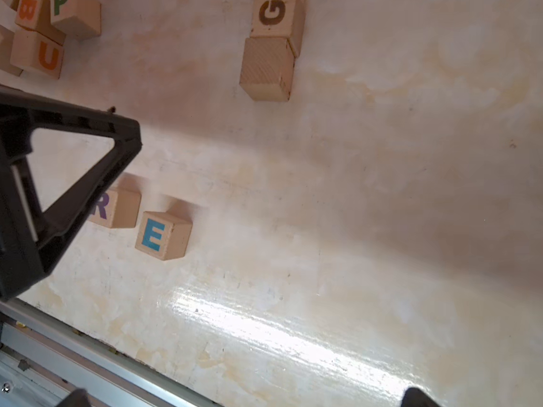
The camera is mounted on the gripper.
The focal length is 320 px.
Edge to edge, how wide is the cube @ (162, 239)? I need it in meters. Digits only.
0.038
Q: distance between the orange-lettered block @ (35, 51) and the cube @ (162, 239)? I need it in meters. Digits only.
0.210
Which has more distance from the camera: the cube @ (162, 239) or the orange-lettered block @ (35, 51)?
orange-lettered block
